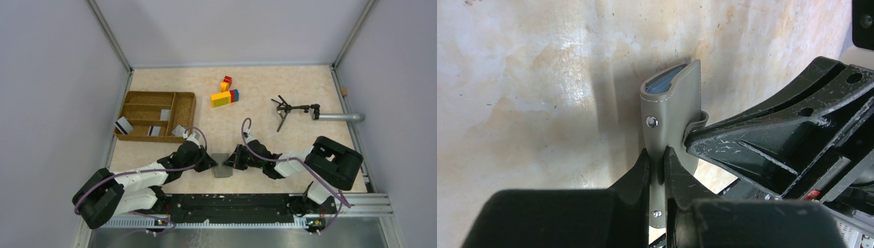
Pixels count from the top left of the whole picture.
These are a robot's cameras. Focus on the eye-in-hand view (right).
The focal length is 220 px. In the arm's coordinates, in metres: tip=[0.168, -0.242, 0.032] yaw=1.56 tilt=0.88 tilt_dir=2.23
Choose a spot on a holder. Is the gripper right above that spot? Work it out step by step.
Holder: pixel (670, 111)
Going straight down, the gripper lands at: (639, 142)
Error right in the picture ≈ -0.007 m (as if seen from straight overhead; perspective puts the point's pixel right of the landing spot)
Error up in the picture ≈ 0.036 m
Picture right, in the arm's axes = (cos(yaw), sin(yaw)) = (cos(1.56), sin(1.56)) = (0.011, 1.000)
Picture up, in the arm's axes = (-sin(yaw), cos(yaw)) = (-1.000, 0.011)
Move = error right × picture right + error up × picture up = -0.007 × (0.011, 1.000) + 0.036 × (-1.000, 0.011) = (-0.036, -0.007) m
Target = tip + move = (0.168, -0.242) + (-0.036, -0.007) = (0.132, -0.249) m
Distance to move = √((-0.036)² + (-0.007)²) = 0.037 m
Lined up (within 0.02 m)? 0.037 ≥ 0.02, so no
